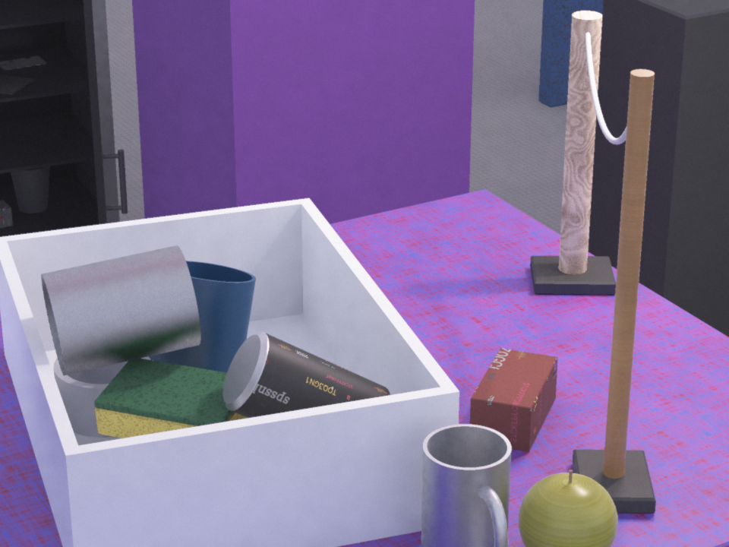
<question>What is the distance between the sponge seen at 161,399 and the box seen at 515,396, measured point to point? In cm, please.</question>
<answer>31 cm.</answer>
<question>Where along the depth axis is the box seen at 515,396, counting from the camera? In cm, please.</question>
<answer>147 cm.</answer>
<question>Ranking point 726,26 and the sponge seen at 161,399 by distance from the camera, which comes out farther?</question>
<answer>Point 726,26.</answer>
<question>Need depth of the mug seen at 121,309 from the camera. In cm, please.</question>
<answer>137 cm.</answer>
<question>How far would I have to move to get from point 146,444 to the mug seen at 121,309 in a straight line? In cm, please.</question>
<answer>15 cm.</answer>
